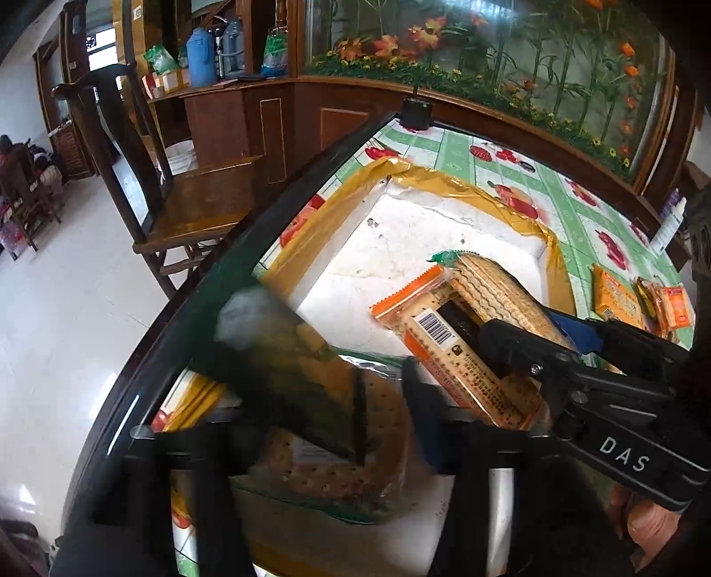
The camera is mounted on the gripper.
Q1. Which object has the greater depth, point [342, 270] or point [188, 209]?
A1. Point [188, 209].

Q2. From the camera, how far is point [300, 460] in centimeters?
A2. About 10.7 cm.

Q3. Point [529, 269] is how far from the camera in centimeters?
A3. About 21.6 cm.

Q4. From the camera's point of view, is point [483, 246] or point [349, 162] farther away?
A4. Point [349, 162].

